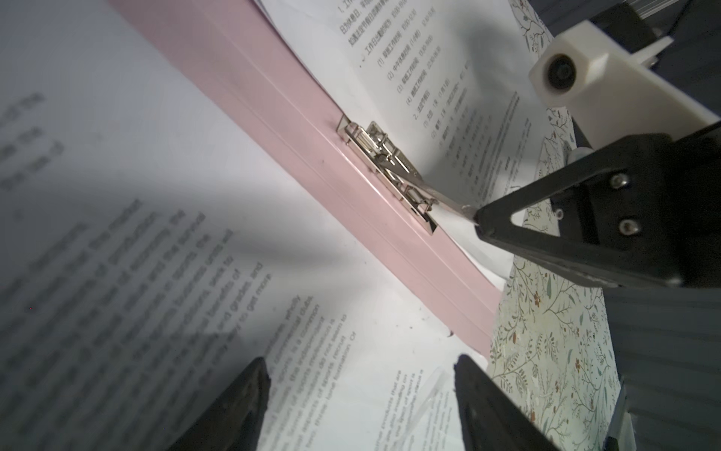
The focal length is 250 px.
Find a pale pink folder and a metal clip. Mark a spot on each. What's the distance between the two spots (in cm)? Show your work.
Pale pink folder: pixel (216, 38), depth ≈ 10.3 cm
Metal clip: pixel (369, 141), depth ≈ 14.7 cm
Offset in the image plane ≈ 6.8 cm
Depth offset = 14.7 − 10.3 = 4.4 cm
Distance = √(offset in the image plane² + depth offset²) = √(6.8² + 4.4²) = 8.1 cm
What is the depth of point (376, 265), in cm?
14.3
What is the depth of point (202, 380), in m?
0.09
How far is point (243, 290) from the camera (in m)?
0.10
